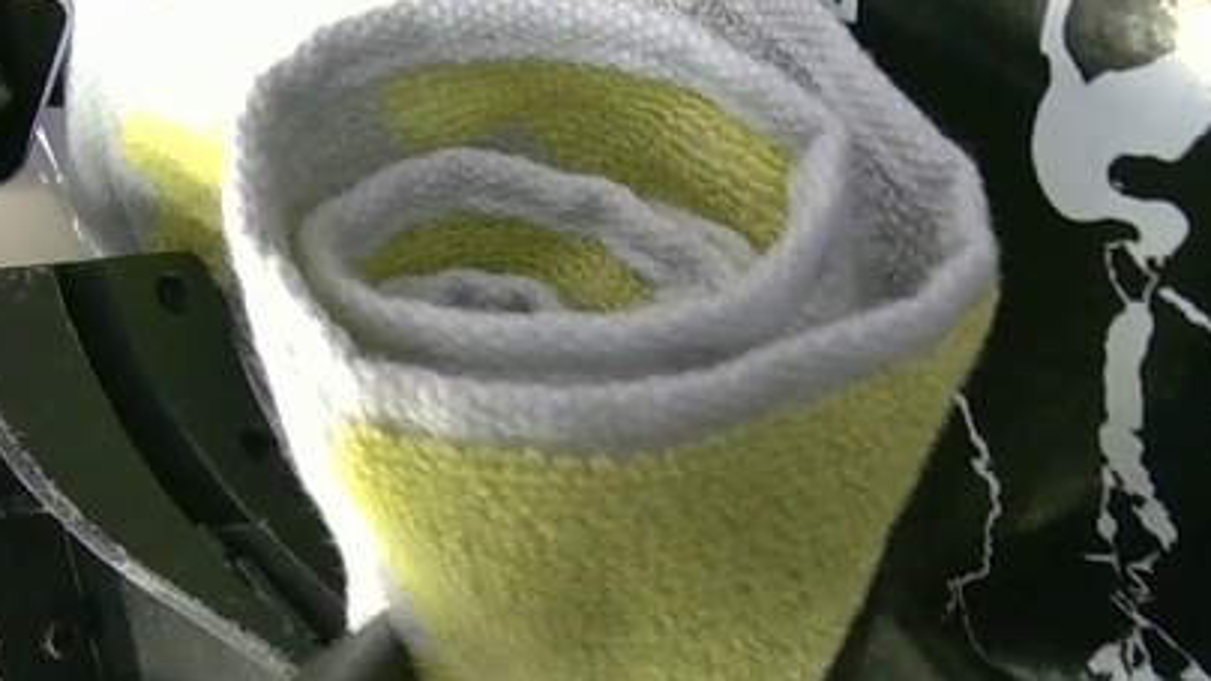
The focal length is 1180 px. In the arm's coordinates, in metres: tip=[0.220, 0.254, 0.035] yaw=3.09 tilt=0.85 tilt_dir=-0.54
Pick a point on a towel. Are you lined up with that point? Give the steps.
Towel: at (609, 274)
Where the gripper would land if lowered vertically: (782, 559)
Gap right in the picture ≈ -0.003 m
Gap up in the picture ≈ 0.048 m
Picture right, in the arm's axes = (cos(yaw), sin(yaw)) = (cos(3.09), sin(3.09)) = (-0.999, 0.052)
Picture up, in the arm's axes = (-sin(yaw), cos(yaw)) = (-0.052, -0.999)
Move = gap right × picture right + gap up × picture up = -0.003 × (-0.999, 0.052) + 0.048 × (-0.052, -0.999) = (0.001, -0.048) m
Target = tip + move = (0.220, 0.254) + (0.001, -0.048) = (0.221, 0.206) m
Distance to move = √(0.001² + (-0.048)²) = 0.048 m
Lined up (within 0.02 m)? 0.048 ≥ 0.02, so no
